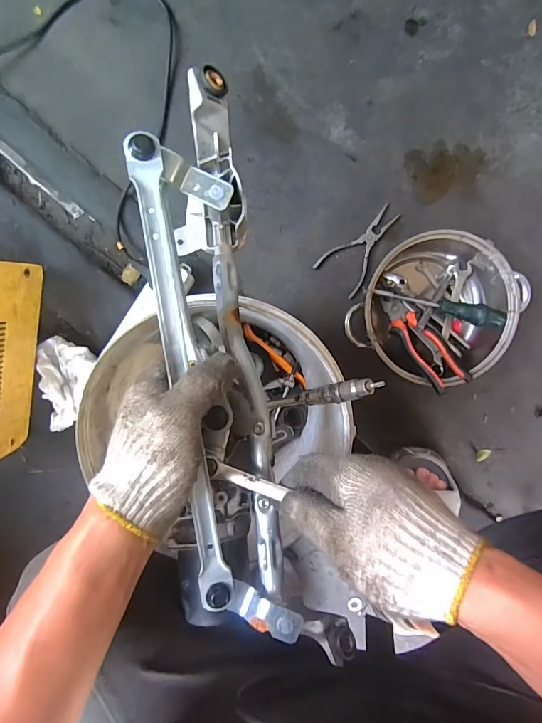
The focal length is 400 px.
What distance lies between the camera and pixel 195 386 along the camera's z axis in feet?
0.851

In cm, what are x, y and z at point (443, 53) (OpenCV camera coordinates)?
(25.8, -46.0, 59.2)

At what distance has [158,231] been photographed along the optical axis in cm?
29.2

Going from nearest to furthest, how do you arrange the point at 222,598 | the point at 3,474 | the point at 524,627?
1. the point at 524,627
2. the point at 222,598
3. the point at 3,474

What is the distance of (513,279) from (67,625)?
629mm

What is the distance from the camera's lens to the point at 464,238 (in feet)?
1.823

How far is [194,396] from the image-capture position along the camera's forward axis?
0.257 metres

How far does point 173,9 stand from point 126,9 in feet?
0.226

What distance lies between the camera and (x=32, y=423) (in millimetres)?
653

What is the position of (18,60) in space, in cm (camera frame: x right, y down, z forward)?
(-36.8, -43.9, 57.9)

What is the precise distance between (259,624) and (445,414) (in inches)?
18.92

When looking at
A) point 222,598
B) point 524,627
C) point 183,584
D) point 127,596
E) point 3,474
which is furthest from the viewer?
point 3,474

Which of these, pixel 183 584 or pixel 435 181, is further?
pixel 435 181

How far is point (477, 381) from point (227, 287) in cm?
50.2

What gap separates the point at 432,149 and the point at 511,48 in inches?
7.44

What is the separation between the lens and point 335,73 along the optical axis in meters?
0.597

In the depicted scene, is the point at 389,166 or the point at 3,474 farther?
the point at 3,474

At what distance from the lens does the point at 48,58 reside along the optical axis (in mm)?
582

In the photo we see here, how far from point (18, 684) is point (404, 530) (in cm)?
23.5

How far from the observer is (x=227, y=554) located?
33.1 centimetres

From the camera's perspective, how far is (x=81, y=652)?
242mm

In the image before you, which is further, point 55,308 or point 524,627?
point 55,308

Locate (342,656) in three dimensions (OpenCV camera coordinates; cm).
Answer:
(5.7, 23.6, 31.7)
